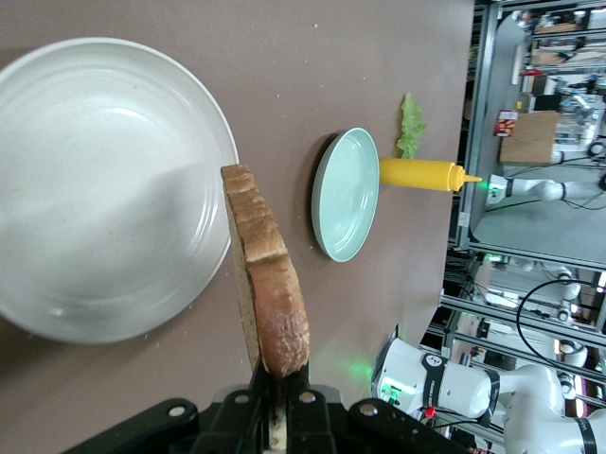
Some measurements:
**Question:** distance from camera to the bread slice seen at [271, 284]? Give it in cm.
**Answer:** 13.3

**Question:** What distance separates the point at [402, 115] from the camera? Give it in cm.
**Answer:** 77.0

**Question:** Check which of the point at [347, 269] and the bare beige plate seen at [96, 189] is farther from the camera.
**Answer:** point at [347, 269]

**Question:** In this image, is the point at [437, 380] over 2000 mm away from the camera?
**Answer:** No.

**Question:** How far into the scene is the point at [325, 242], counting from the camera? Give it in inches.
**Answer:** 21.4

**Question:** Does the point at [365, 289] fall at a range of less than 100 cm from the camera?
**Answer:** Yes.

